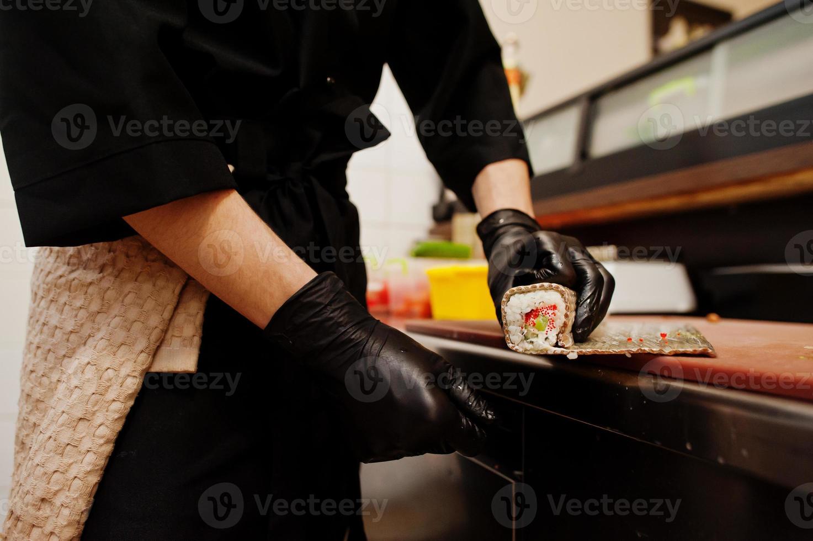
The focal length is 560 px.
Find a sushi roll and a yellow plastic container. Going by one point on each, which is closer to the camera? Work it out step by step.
Sushi roll: at (538, 317), depth ≈ 42.3 cm
Yellow plastic container: at (460, 293), depth ≈ 82.4 cm
Comparison: 42.3 < 82.4
Closer to the camera: sushi roll
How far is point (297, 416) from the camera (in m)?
0.50
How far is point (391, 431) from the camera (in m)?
0.41
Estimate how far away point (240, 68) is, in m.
0.47
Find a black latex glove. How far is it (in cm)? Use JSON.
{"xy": [379, 377], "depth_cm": 41.2}
